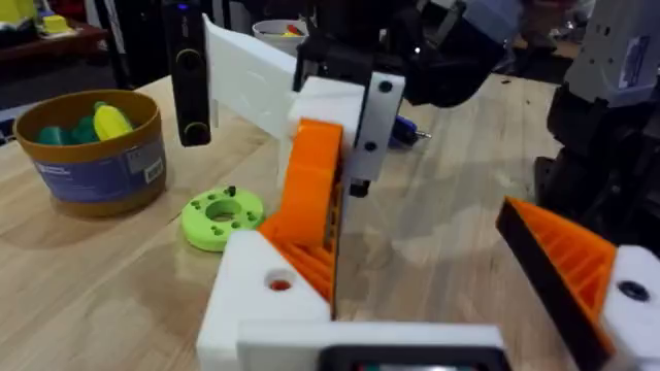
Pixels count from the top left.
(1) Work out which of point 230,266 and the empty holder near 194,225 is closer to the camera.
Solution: Closer: point 230,266
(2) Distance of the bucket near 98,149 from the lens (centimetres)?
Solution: I'd say 36 cm.
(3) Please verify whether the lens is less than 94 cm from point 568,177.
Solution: yes
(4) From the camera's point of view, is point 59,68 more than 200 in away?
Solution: no
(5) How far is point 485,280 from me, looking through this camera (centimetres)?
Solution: The camera is 37 cm from point 485,280.
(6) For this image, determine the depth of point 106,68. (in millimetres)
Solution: Approximately 3198 mm.
